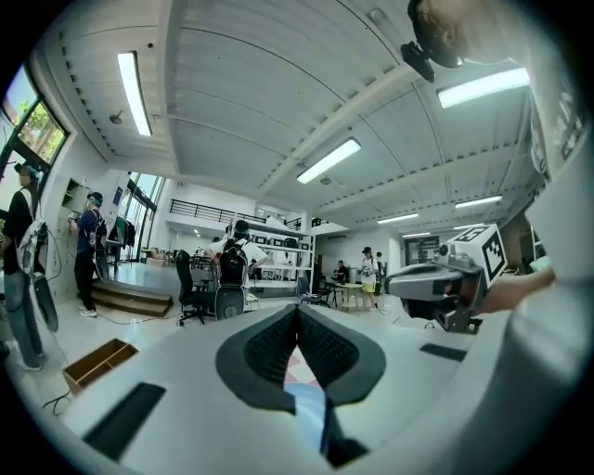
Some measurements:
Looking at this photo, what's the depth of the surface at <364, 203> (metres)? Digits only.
3.608
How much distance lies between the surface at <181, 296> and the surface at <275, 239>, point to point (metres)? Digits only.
2.063
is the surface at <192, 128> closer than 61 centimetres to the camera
no
